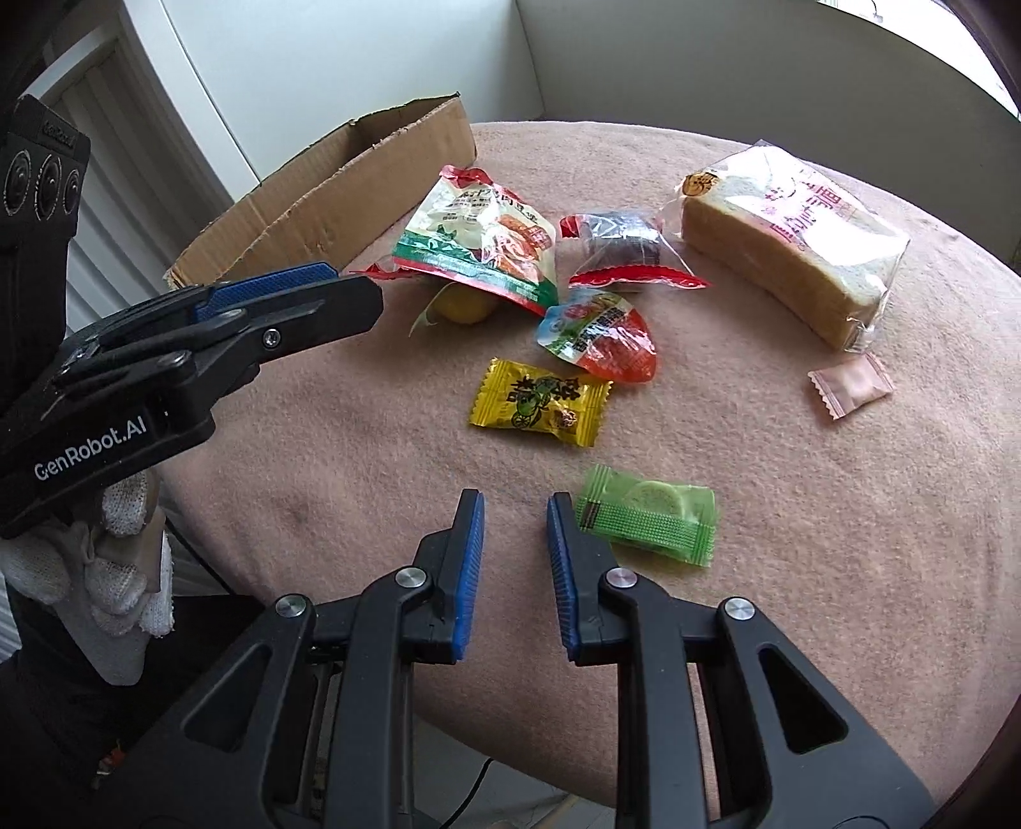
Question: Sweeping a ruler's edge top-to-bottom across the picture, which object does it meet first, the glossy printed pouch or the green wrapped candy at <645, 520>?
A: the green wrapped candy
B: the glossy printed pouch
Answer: B

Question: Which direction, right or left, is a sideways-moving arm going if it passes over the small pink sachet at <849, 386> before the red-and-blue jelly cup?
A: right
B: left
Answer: B

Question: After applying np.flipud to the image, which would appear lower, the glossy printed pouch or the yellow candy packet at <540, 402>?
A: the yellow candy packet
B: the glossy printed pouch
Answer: B

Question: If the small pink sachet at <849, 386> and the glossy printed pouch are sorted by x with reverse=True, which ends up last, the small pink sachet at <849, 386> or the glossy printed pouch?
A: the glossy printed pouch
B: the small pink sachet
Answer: A

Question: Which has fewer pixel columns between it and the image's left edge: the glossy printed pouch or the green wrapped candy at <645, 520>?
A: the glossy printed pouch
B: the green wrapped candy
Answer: A

